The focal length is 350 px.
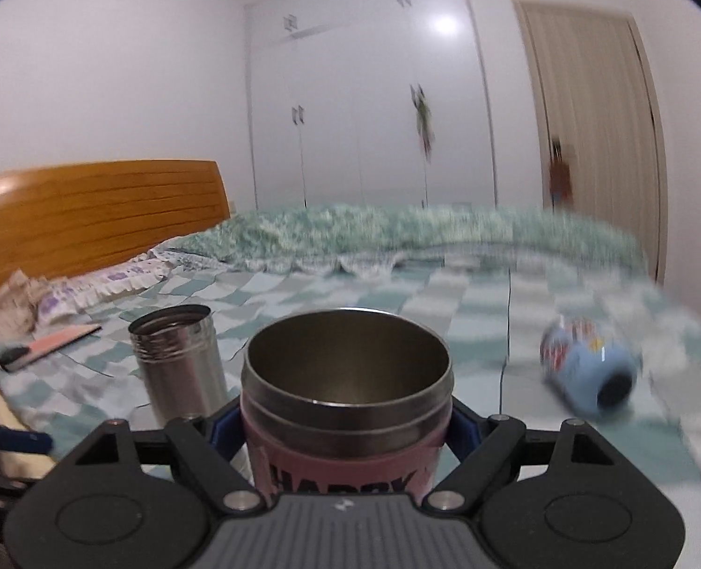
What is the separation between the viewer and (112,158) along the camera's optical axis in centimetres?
139.2

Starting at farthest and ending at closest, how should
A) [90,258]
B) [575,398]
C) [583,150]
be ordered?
[583,150]
[90,258]
[575,398]

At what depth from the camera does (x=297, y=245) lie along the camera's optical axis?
3.921 feet

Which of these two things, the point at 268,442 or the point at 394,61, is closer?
the point at 268,442

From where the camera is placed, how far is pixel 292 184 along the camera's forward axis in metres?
2.426

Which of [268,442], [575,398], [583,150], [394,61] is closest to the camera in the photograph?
[268,442]

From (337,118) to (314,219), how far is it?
1.253 metres

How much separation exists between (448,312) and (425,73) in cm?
193.6

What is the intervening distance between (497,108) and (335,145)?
1090 mm

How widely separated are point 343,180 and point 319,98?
2.083 feet

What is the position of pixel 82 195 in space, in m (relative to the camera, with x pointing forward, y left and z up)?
(1.190, 1.198, 0.436)

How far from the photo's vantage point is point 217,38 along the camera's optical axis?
195.9cm

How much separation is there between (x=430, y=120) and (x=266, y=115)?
1221 millimetres

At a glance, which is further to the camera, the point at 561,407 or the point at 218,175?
the point at 218,175

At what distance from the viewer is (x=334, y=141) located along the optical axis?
2236 millimetres

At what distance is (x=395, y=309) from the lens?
634 millimetres

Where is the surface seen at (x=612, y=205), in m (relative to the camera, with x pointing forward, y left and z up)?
(1.663, -1.612, 0.533)

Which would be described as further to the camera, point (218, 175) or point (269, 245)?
point (218, 175)

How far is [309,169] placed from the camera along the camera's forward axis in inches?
92.63

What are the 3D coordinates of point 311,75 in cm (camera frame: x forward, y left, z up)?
(216.0, 26.8, 150.5)

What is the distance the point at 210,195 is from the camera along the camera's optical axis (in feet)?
6.627

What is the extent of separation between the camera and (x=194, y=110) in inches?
74.52

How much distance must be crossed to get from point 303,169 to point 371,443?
2.464 metres
